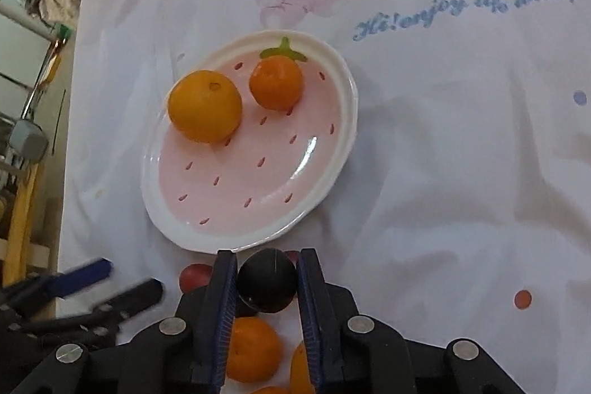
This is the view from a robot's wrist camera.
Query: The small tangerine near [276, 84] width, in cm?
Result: 4.4
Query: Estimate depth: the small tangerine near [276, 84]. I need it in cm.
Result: 25.7
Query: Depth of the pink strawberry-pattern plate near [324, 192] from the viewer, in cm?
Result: 21.1
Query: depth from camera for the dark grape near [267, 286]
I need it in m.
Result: 0.111
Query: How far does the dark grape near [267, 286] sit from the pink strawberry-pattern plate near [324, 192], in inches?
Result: 4.3
